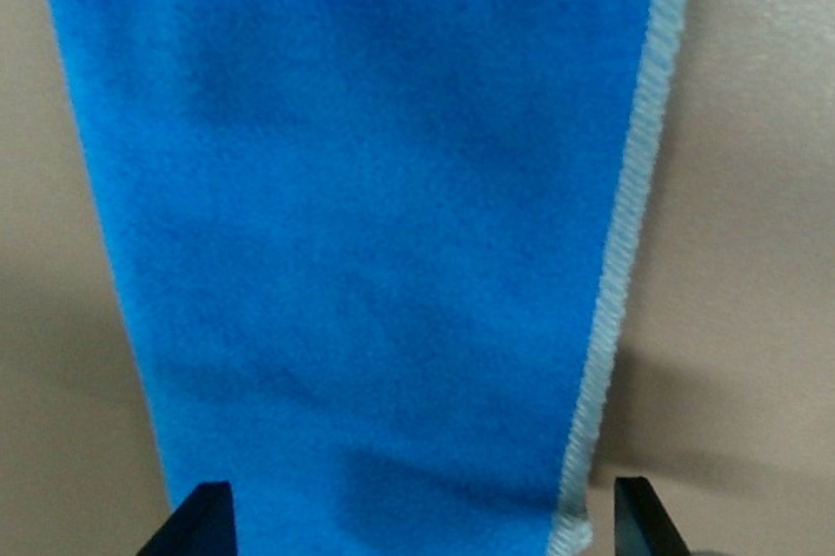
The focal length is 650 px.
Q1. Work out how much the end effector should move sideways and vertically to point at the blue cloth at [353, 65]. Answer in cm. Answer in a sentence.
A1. To aim the arm at the blue cloth, jog it 1.3 cm to the left and 10.1 cm up.

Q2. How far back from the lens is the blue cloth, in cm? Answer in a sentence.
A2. The blue cloth appears at a camera distance of 13.3 cm.

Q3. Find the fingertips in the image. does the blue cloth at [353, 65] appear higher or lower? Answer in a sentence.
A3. In the image, the blue cloth at [353, 65] appears higher than the fingertips.

